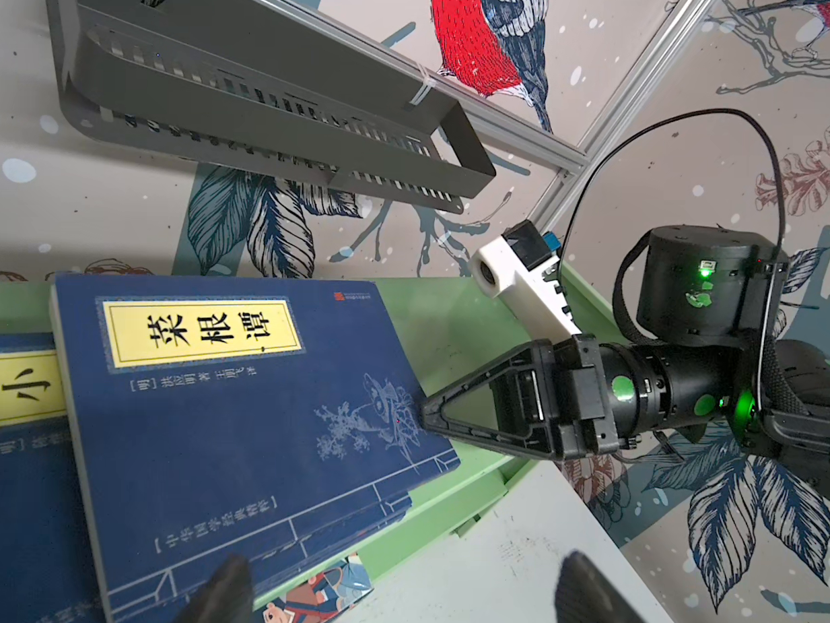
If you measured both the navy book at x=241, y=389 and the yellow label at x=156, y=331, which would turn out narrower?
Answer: The yellow label
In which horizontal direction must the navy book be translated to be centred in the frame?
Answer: Right
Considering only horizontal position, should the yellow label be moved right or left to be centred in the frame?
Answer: Right
